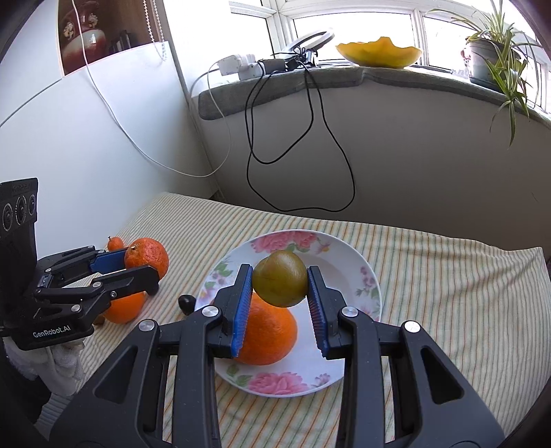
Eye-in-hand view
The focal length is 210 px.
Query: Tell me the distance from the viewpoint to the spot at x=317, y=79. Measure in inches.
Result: 13.0 inches.
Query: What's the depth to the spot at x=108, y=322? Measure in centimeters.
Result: 21.3 centimeters.
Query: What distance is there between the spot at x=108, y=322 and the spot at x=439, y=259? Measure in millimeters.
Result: 462 millimeters.
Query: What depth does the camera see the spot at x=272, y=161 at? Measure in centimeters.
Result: 50.0 centimeters.
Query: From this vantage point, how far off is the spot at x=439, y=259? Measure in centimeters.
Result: 19.7 centimeters.
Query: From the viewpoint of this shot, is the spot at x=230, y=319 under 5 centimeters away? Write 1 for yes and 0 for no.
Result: 0
